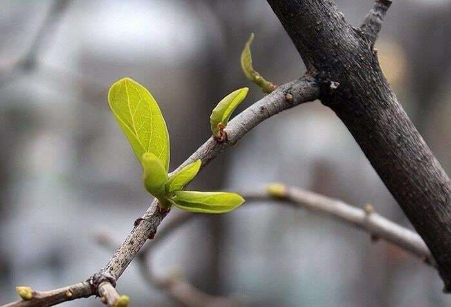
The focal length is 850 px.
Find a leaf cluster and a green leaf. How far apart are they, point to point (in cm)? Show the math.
Leaf cluster: at (157, 148), depth ≈ 22.9 cm
Green leaf: at (140, 119), depth ≈ 22.7 cm
Offset across the image ≈ 0.9 cm
Depth offset = 22.9 - 22.7 = 0.2 cm
Total distance = √(offset across the image² + depth offset²) = √(0.9² + 0.2²) = 0.9 cm
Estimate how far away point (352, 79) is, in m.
0.263
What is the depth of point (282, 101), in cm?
24.9
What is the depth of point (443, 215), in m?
0.286
